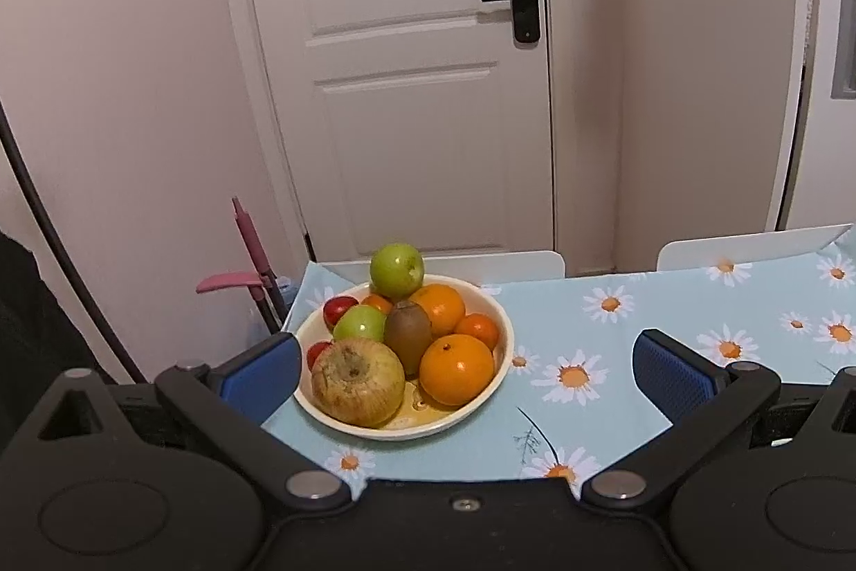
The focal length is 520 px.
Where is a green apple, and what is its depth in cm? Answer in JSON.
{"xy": [396, 266], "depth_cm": 48.3}
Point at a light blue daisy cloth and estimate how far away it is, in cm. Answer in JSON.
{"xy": [569, 410], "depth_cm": 40.6}
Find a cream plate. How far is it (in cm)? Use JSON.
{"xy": [419, 426], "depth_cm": 39.8}
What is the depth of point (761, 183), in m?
0.612
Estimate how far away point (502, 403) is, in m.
0.421
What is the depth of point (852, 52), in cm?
48.0
